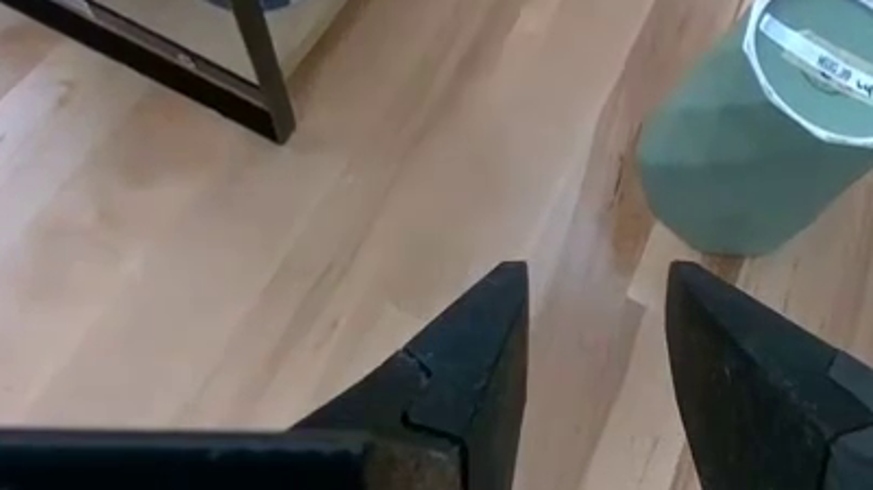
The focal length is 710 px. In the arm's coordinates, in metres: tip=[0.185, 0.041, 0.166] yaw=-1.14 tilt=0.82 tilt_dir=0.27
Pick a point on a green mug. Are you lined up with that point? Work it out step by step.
Green mug: at (787, 114)
Going straight down, the gripper lands at: (489, 428)
Error right in the image ≈ 0.087 m
Error up in the image ≈ 0.091 m
Image right, in the arm's axes = (cos(yaw), sin(yaw)) = (cos(-1.14), sin(-1.14)) = (0.418, -0.909)
Image up, in the arm's axes = (-sin(yaw), cos(yaw)) = (0.909, 0.418)
Move = error right · image right + error up · image up = 0.087 · (0.418, -0.909) + 0.091 · (0.909, 0.418) = (0.119, -0.041) m
New position = tip + move = (0.185, 0.041) + (0.119, -0.041) = (0.304, 0.000) m
Distance to move = √(0.119² + (-0.041)²) = 0.126 m
Lined up (within 0.02 m)? 0.126 ≥ 0.02, so no
